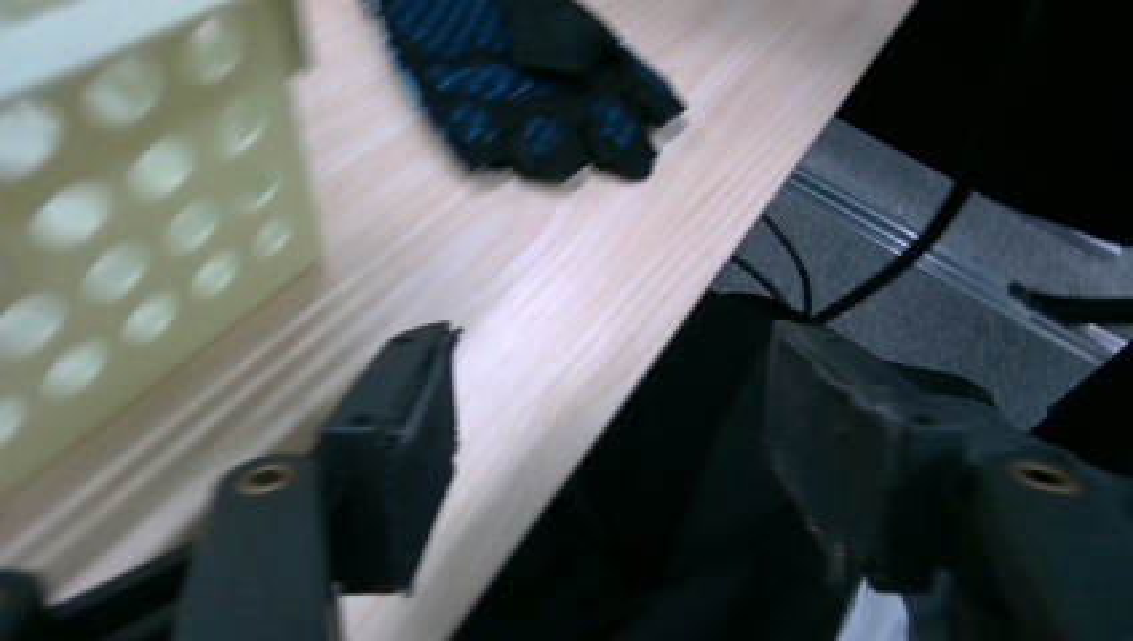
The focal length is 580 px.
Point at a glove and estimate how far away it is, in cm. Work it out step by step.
Position in the image: (543, 100)
Opposite edges: (418, 90), (672, 90)
Apparent size = 672 - 418 = 254 px
Real size ≈ 8.9 cm
Depth = focal length · real size / apparent size = 580 · 8.9 / 254 = 20.3 cm
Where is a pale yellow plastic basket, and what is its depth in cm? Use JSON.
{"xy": [158, 233], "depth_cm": 10.5}
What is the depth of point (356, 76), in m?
0.199
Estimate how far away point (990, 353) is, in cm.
104.0
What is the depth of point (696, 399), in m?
0.279
